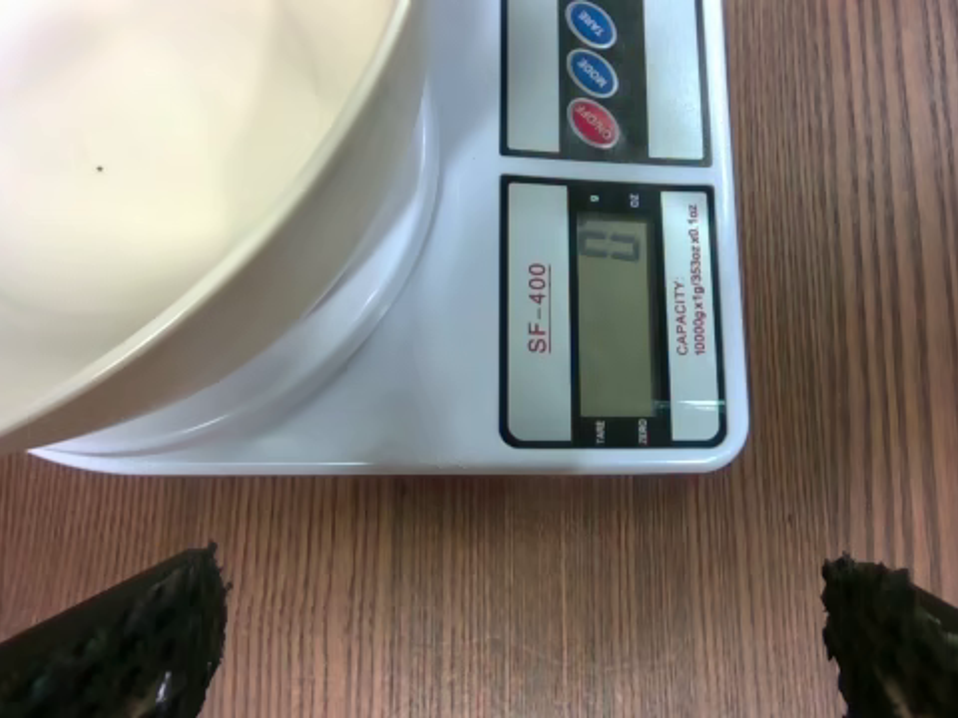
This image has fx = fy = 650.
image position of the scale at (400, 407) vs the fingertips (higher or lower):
higher
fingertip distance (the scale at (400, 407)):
69mm
